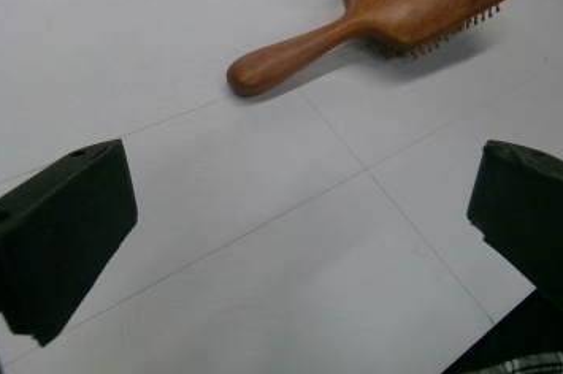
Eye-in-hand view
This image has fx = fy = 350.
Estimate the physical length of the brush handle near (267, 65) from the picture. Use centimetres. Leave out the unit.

10.1

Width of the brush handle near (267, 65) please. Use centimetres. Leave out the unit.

2.3

